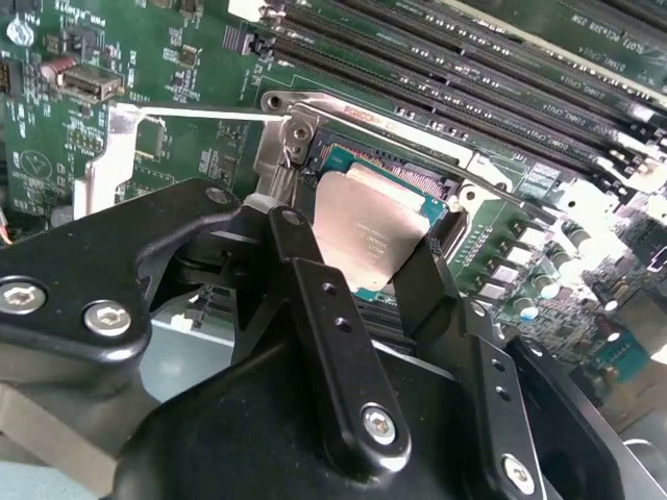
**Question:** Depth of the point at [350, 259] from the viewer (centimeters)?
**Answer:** 16.1 cm

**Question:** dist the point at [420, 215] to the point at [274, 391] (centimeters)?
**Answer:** 9.7 cm

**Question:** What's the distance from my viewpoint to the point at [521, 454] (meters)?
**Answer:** 0.074 m

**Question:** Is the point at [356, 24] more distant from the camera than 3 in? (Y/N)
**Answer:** Y

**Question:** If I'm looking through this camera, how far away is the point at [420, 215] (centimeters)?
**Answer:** 14.9 cm

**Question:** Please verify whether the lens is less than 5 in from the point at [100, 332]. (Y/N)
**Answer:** Y

